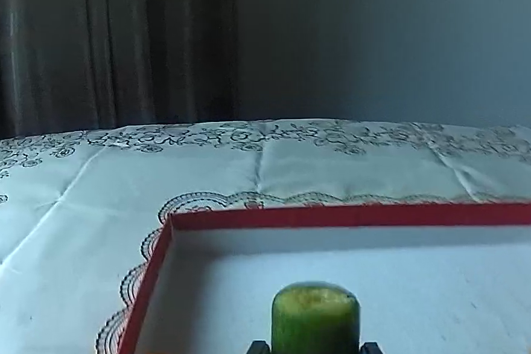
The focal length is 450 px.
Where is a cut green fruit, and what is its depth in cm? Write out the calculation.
Pixel: (314, 318)
Edge pixels: (271, 338), (358, 338)
Span in pixels = 358 - 271 = 87 px
Real span ≈ 2.6 cm
Depth = focal length * real span / span in pixels = 450 * 2.6 / 87 = 13.4 cm
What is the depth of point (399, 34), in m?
1.08
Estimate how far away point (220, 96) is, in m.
1.28
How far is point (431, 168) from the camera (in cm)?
47.7
